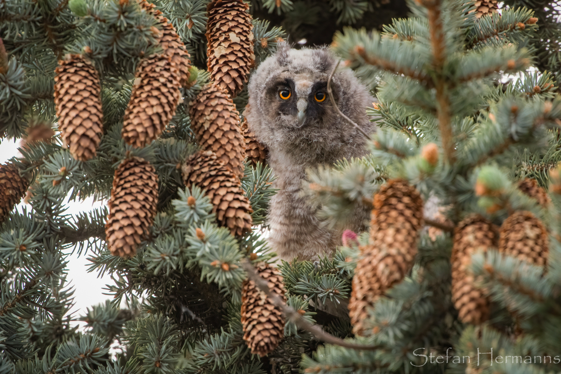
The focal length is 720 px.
Input: Please work out how wide the owl seen at [305, 140] is. [cm] Digits only.
Output: 9.4
Input: From the camera, how far is the owl seen at [305, 140] in cm? Digits only.
Output: 62.5
